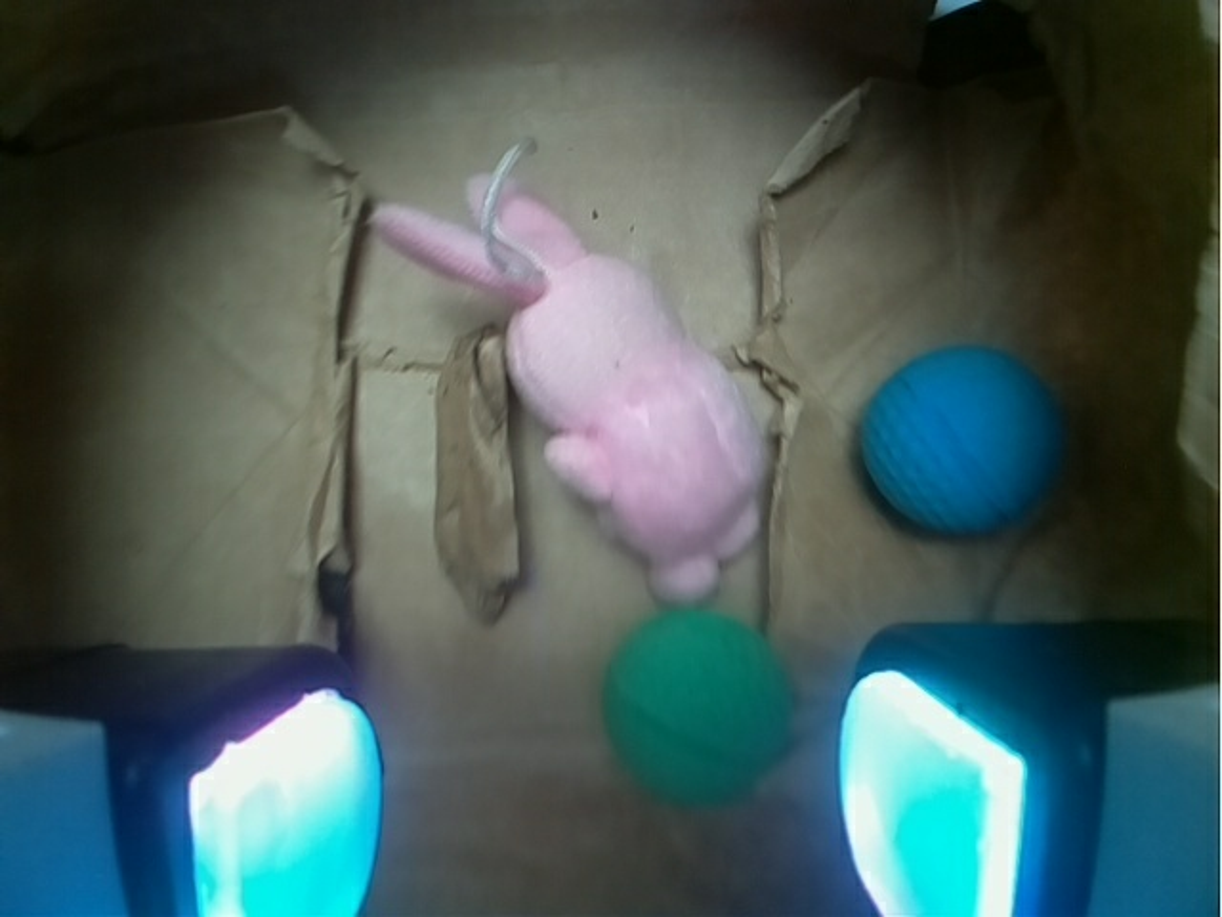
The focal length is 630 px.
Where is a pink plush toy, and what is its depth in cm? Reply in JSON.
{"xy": [631, 421], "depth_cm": 11.9}
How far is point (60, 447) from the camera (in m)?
0.149
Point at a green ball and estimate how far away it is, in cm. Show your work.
Location: (699, 702)
Edges: (628, 636), (764, 772)
Size in pixels = sqrt((764 - 628)**2 + (772 - 636)**2) = 192 px
Physical size ~ 3.7 cm
Distance = focal length * physical size / size in pixels = 630 * 3.7 / 192 = 12.1 cm
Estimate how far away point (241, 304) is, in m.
0.149
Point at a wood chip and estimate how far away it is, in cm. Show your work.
Location: (474, 480)
Edges: (465, 334), (481, 622)
Size in pixels = sqrt((481 - 465)**2 + (622 - 334)**2) = 288 px
Physical size ~ 6.7 cm
Distance = focal length * physical size / size in pixels = 630 * 6.7 / 288 = 14.7 cm
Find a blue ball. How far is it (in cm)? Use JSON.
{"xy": [961, 440], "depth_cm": 12.0}
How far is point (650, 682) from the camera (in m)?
0.124
